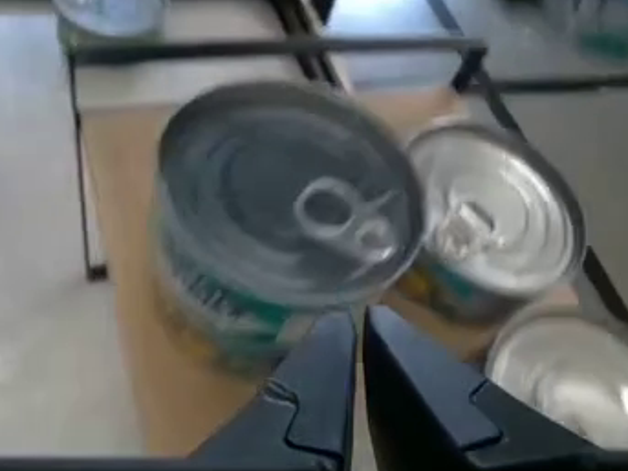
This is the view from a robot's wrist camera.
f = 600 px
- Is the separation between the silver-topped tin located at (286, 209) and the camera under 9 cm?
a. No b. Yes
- a.
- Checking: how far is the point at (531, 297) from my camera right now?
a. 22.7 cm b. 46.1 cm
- a.
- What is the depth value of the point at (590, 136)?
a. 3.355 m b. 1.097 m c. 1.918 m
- c.
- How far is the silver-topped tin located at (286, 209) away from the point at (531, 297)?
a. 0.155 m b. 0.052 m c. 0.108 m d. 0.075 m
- c.
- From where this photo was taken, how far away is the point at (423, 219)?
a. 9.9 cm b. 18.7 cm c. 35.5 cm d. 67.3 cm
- b.
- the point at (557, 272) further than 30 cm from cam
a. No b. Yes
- a.
